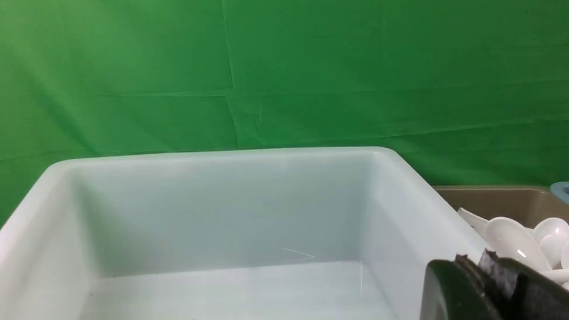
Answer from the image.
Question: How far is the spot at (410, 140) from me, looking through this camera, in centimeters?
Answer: Around 65.7 centimeters.

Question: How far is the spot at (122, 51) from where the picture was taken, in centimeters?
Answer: I'd say 59.1 centimeters.

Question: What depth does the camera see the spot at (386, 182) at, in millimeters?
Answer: Approximately 594 millimeters.

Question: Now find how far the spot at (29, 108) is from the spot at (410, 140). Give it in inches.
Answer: Best guess: 17.9 inches.

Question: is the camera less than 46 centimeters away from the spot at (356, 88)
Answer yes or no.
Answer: no

